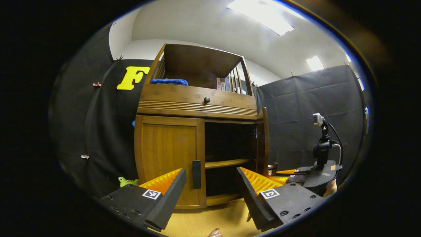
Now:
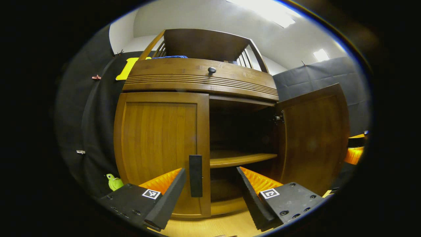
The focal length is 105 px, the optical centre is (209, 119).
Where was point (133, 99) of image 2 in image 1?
[148, 121]
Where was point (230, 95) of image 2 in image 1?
[219, 118]
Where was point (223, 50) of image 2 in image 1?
[216, 66]
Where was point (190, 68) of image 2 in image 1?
[191, 97]
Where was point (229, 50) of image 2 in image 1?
[222, 66]
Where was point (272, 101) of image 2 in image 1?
[252, 120]
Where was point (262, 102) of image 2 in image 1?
[244, 121]
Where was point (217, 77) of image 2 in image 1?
[211, 104]
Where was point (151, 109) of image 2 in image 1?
[164, 129]
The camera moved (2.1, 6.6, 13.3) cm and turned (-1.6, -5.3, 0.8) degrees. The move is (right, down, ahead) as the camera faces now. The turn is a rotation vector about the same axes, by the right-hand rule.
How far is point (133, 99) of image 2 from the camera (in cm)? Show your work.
Same point in image 1: (148, 121)
Lens distortion: too large to triangulate
Depth ≈ 23.8 cm
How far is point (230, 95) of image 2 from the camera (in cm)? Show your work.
Same point in image 1: (219, 118)
Lens distortion: too large to triangulate
Depth ≈ 31.0 cm
